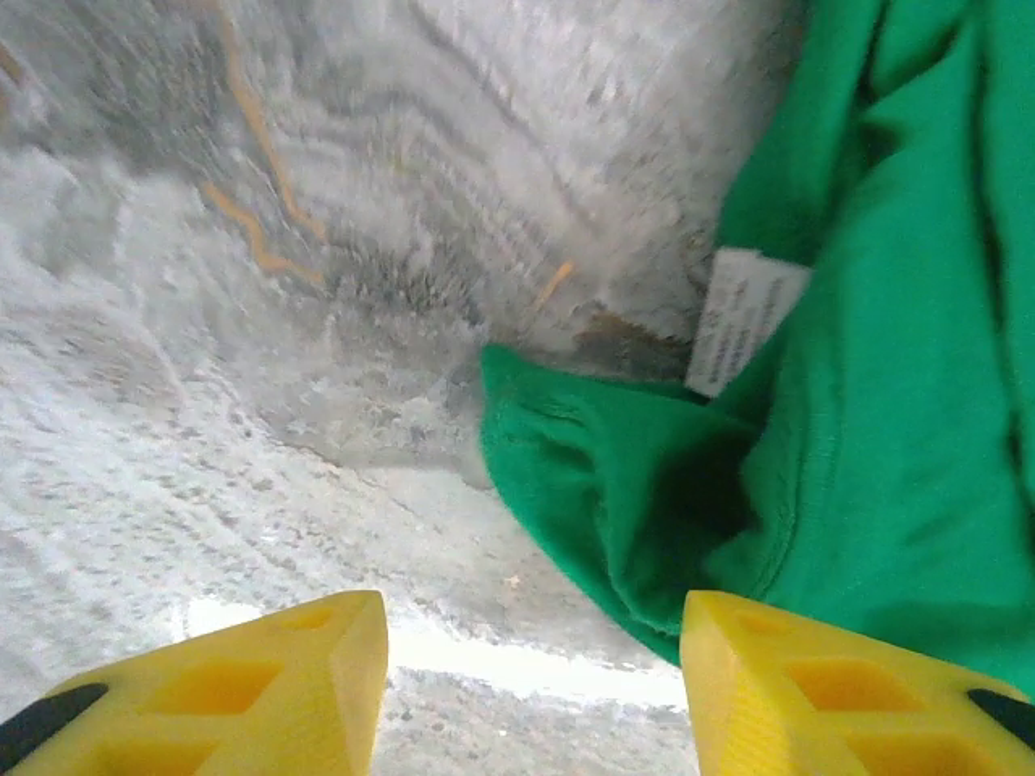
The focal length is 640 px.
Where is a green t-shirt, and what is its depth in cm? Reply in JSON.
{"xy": [874, 404], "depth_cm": 12.8}
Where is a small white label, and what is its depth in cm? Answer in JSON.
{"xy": [741, 320], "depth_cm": 13.7}
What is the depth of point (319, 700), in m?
0.068
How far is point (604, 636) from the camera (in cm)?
15.5
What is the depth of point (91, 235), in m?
0.120
